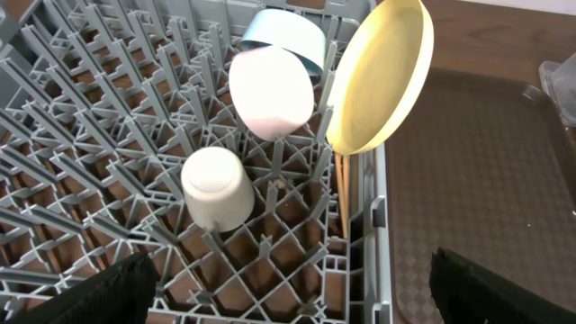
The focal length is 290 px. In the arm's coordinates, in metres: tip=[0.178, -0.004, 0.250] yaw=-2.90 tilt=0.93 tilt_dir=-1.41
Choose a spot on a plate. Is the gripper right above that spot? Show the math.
Plate: pixel (382, 76)
Where the gripper would land: (262, 297)
Offset right in the picture ≈ 0.125 m
Offset up in the picture ≈ 0.231 m
Picture right, in the arm's axes = (cos(yaw), sin(yaw)) = (cos(-2.90), sin(-2.90)) = (-0.971, -0.239)
Picture up, in the arm's axes = (-sin(yaw), cos(yaw)) = (0.239, -0.971)
Move = offset right × picture right + offset up × picture up = 0.125 × (-0.971, -0.239) + 0.231 × (0.239, -0.971) = (-0.066, -0.254) m
Goal = tip + move = (0.178, -0.004) + (-0.066, -0.254) = (0.112, -0.258) m
Length of the move = √((-0.066)² + (-0.254)²) = 0.262 m
Lined up (within 0.02 m)? 0.262 ≥ 0.02, so no
